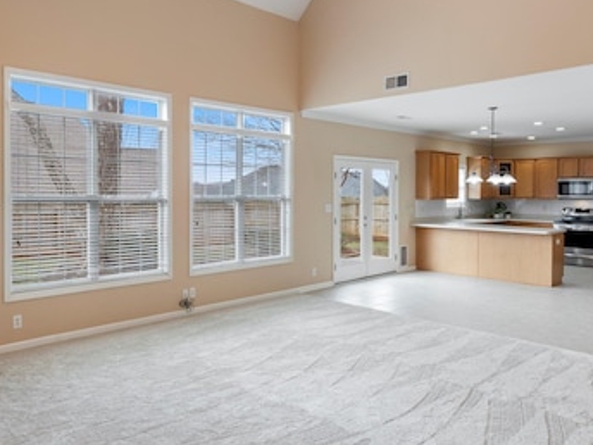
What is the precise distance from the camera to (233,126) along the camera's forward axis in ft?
19.7

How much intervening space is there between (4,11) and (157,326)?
3.38 meters

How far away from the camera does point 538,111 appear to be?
711cm

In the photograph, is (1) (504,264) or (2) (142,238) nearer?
(2) (142,238)

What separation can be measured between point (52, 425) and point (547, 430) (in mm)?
3028

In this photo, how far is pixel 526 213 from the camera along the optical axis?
11718 mm

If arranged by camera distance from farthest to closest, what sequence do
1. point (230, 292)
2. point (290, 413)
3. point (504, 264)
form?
1. point (504, 264)
2. point (230, 292)
3. point (290, 413)

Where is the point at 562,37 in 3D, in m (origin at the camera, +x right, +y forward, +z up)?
(2.39, 4.60, 1.71)

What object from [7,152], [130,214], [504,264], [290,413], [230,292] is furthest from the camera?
[504,264]

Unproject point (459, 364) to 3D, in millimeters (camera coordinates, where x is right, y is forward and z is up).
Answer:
(1323, 4279, -1172)

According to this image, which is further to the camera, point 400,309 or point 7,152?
point 400,309

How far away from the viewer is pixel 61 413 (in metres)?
3.08

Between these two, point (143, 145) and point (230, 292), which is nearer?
point (143, 145)

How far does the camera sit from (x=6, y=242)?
13.4 ft

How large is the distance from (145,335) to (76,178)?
1.70m

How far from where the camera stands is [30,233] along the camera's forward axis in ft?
14.0

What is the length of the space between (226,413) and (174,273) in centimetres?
248

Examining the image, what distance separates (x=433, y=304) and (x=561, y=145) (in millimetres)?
6508

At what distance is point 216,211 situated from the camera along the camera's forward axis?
5892 millimetres

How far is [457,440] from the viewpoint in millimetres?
3000

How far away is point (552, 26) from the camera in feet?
15.3

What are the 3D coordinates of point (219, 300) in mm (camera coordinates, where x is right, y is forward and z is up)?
(-975, 5894, -947)

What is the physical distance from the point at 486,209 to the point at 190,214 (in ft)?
28.6
